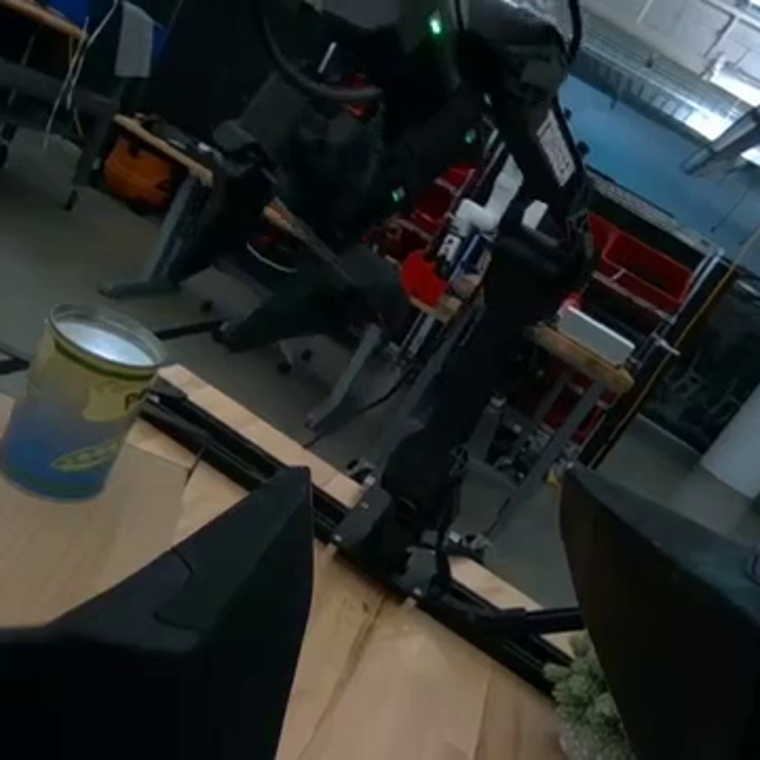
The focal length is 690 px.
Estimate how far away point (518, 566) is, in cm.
323.4
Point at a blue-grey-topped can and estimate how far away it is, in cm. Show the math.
Pixel: (98, 359)
Endpoints: (33, 490), (119, 314)
Span in the image = sqrt((119 - 33)^2 + (490 - 314)^2) = 196 px
Real span ≈ 11.5 cm
Distance from the camera = focal length * real span / span in the image = 690 * 11.5 / 196 = 40.5 cm
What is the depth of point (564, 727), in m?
0.680
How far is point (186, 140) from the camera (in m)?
3.597
